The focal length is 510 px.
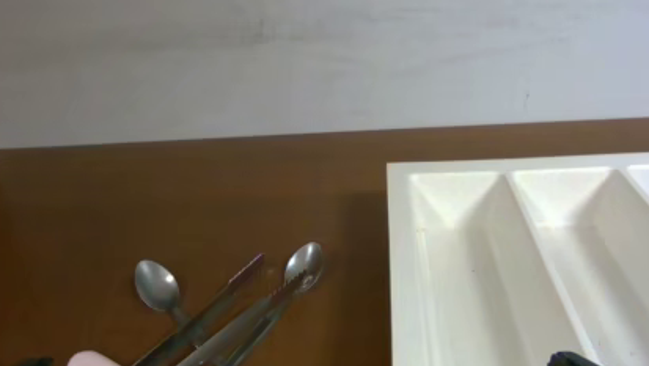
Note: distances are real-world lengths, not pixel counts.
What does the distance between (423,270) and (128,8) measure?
44.9cm

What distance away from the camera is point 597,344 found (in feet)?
1.017

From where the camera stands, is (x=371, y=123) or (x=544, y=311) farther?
(x=371, y=123)

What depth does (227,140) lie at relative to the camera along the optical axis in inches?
24.81

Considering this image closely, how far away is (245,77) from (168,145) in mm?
133

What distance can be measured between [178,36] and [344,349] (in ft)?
1.405

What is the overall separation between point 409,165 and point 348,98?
204 millimetres

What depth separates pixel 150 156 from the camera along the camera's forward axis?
614 millimetres

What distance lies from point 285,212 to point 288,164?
9.8 cm

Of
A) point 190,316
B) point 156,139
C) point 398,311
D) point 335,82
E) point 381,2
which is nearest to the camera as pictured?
point 398,311

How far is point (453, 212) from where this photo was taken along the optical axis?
0.417 metres

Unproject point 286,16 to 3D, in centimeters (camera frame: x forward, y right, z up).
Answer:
(57.1, -4.2, 18.4)

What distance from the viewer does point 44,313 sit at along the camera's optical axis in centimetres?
37.4

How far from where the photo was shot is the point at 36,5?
593 mm

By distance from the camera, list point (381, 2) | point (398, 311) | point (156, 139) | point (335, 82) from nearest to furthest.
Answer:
1. point (398, 311)
2. point (381, 2)
3. point (335, 82)
4. point (156, 139)

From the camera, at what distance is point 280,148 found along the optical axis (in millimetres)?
596

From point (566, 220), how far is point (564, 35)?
0.790 feet

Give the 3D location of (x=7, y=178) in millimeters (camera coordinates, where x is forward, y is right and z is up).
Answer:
(599, -383, 6)

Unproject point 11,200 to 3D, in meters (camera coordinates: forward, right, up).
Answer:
(0.547, -0.345, -0.019)

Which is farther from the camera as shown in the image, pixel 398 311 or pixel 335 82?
pixel 335 82

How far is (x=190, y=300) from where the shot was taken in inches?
14.72

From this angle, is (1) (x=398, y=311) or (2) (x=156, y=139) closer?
(1) (x=398, y=311)

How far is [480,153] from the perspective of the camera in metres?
0.541
